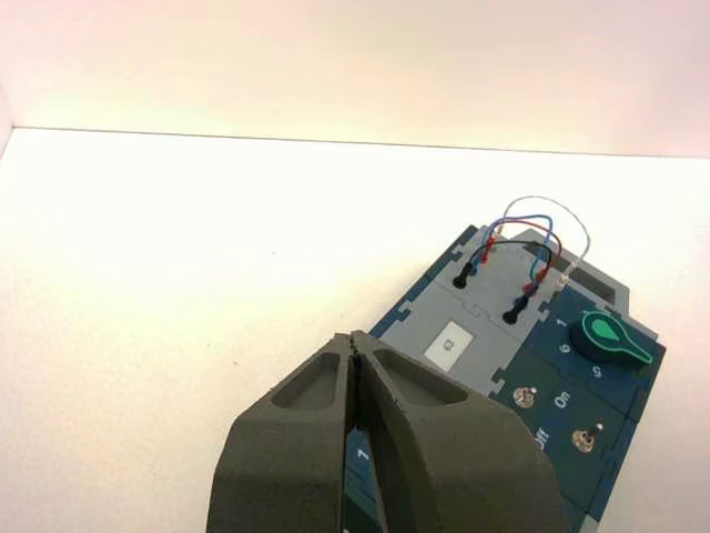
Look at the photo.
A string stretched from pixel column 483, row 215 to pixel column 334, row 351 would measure 581 mm.
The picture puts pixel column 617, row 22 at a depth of 639 mm.
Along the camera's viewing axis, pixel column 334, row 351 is 122 mm out.
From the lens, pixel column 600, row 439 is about 396 mm away.
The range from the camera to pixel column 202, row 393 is 434 mm.
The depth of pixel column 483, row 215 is 667 mm.
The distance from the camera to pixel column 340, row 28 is 578 mm.
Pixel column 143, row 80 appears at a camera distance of 582 mm.
